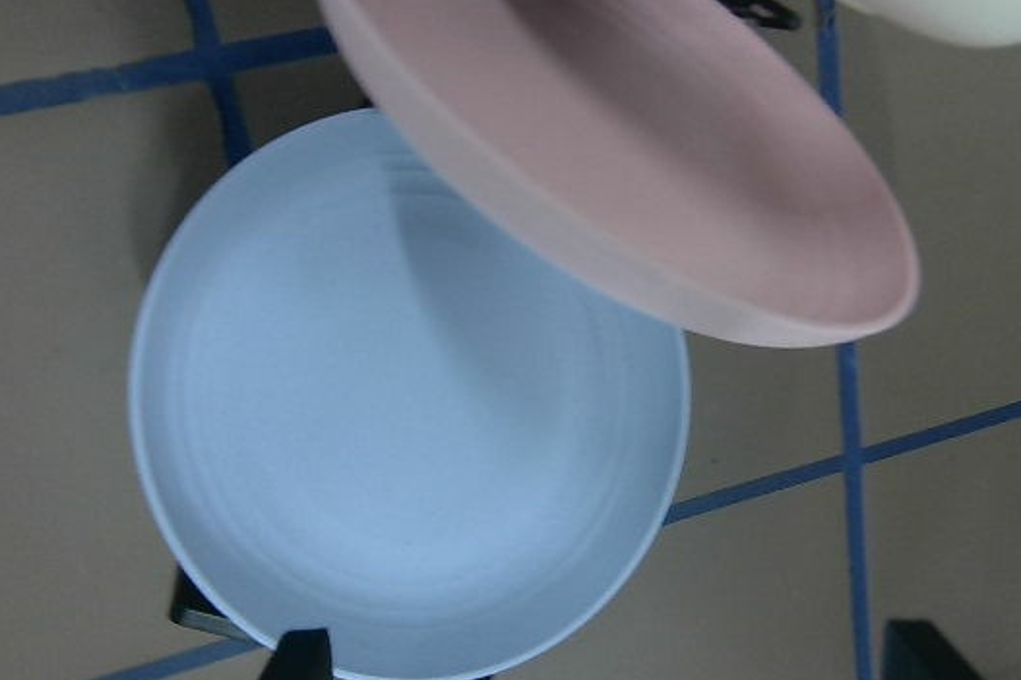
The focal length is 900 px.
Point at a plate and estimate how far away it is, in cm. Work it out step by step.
Pixel: (411, 438)
Edges: (161, 263), (613, 590)
Apparent size = √((613 − 161)² + (590 − 263)²) = 558 px
True size ≈ 20.0 cm
Distance = focal length × true size / apparent size = 900 × 20.0 / 558 = 32.3 cm
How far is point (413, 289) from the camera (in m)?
0.341
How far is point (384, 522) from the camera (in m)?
0.346
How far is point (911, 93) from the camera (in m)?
0.395
